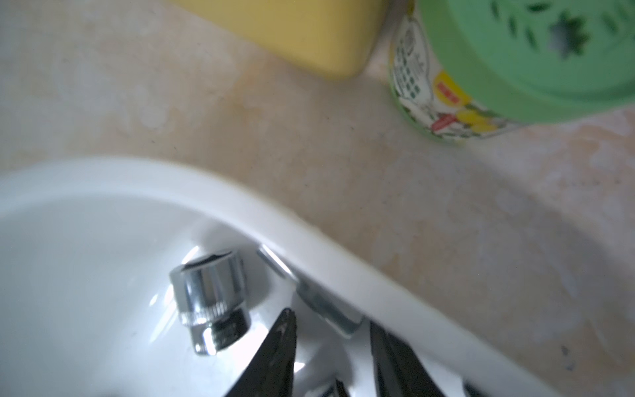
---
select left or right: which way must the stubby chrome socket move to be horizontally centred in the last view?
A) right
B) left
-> A) right
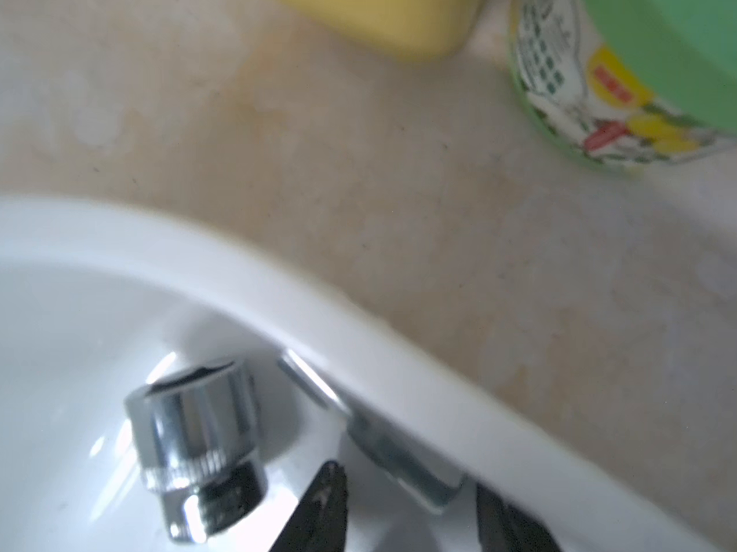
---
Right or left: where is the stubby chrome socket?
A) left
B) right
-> A) left
